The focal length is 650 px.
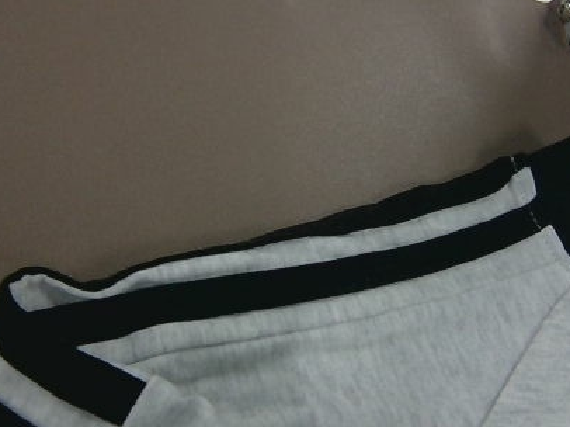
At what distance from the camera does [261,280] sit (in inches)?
7.95

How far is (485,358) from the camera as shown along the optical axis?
0.216 m

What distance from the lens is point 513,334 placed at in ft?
0.727

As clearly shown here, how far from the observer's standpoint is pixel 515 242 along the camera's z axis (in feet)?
0.773

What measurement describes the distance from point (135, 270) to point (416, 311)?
0.295 feet

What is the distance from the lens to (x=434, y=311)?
0.215 metres

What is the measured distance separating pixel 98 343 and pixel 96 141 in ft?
0.221

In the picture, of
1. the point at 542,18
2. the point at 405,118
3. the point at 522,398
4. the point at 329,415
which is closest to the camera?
the point at 329,415

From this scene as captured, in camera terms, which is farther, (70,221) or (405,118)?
(405,118)

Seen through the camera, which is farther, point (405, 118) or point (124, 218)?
point (405, 118)

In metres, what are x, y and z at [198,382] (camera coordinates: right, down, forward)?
(-0.024, 0.047, 0.186)

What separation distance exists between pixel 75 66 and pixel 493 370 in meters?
0.173

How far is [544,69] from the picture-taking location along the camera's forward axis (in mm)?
277

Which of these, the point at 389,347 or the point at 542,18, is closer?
the point at 389,347

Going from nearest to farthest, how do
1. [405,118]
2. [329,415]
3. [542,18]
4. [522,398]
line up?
[329,415], [522,398], [405,118], [542,18]

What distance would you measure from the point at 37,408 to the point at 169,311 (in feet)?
0.135

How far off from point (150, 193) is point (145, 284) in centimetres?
3.4

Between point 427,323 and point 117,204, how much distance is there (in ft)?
0.350

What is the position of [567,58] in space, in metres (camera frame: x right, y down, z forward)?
(0.126, -0.069, 0.282)

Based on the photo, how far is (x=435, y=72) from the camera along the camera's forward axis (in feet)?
0.861

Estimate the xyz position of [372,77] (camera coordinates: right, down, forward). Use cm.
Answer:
(3.4, -5.3, 25.3)

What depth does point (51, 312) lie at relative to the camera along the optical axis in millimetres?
183

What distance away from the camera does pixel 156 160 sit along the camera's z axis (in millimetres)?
217
